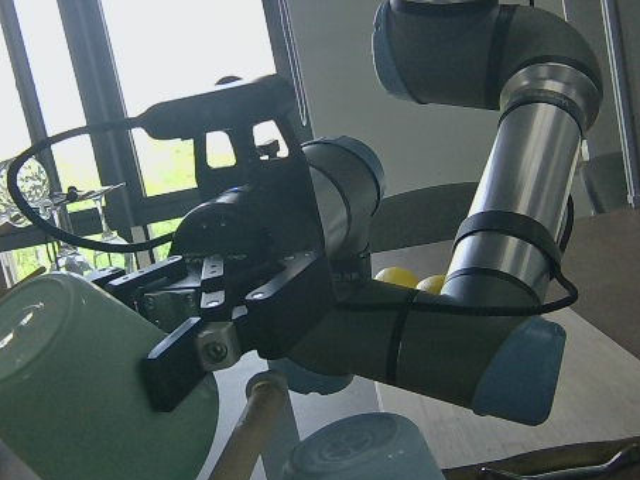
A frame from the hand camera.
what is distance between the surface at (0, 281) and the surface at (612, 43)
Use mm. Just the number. 1120
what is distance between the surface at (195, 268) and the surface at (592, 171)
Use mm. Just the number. 1621
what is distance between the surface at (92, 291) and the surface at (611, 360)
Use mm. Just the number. 538
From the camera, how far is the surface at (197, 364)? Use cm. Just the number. 23.4
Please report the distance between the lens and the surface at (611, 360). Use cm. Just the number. 62.7
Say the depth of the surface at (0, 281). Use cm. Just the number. 91.3
